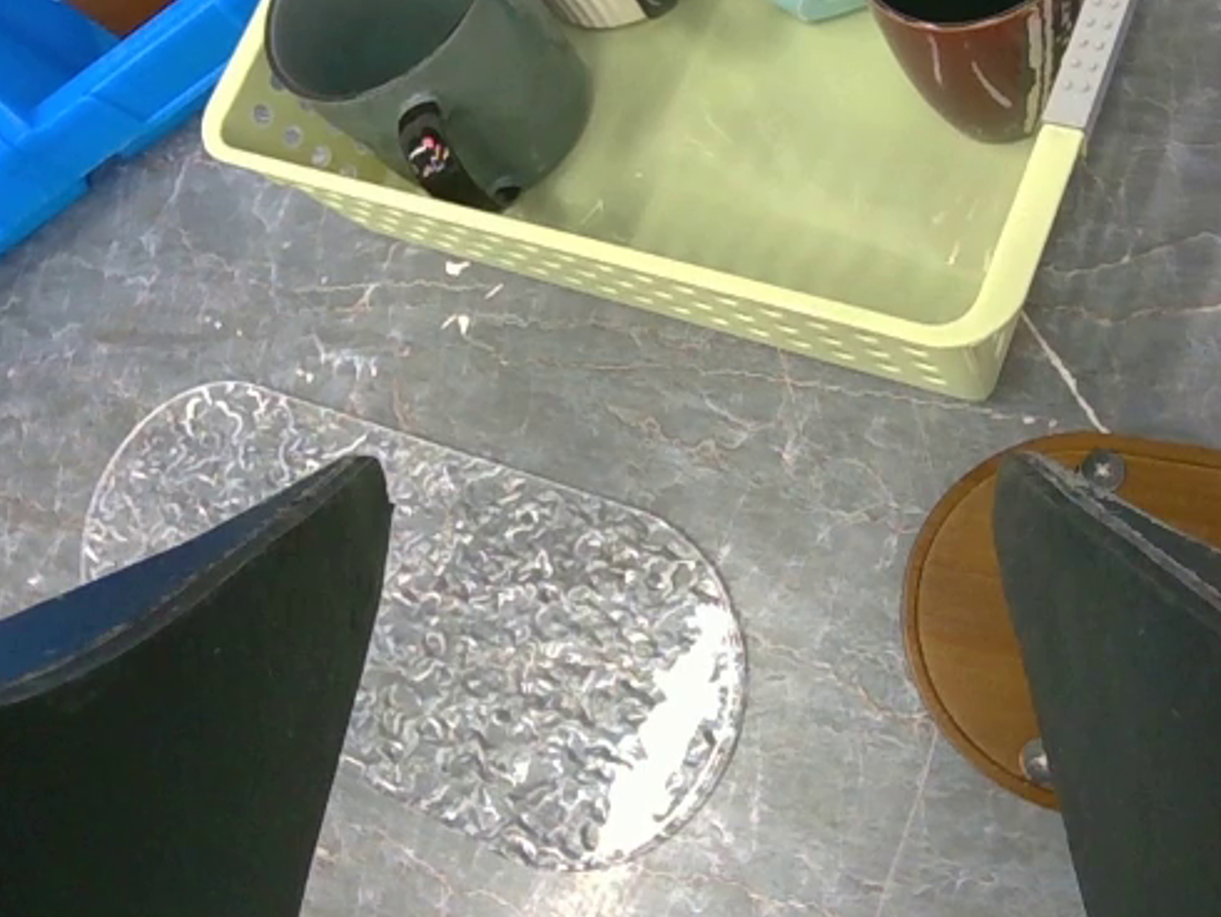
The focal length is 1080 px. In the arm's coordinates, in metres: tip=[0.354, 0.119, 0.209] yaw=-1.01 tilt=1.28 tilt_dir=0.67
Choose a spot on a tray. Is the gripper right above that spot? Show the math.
Tray: pixel (768, 205)
Going straight down, the gripper lands at: (895, 625)
Error right in the image ≈ -0.040 m
Error up in the image ≈ 0.151 m
Image right, in the arm's axes = (cos(yaw), sin(yaw)) = (cos(-1.01), sin(-1.01)) = (0.532, -0.847)
Image up, in the arm's axes = (-sin(yaw), cos(yaw)) = (0.847, 0.532)
Move = error right × image right + error up × image up = -0.040 × (0.532, -0.847) + 0.151 × (0.847, 0.532) = (0.107, 0.114) m
Target = tip + move = (0.354, 0.119) + (0.107, 0.114) = (0.461, 0.233) m
Length of the move = √(0.107² + 0.114²) = 0.156 m
Lined up (within 0.02 m)? 0.156 ≥ 0.02, so no
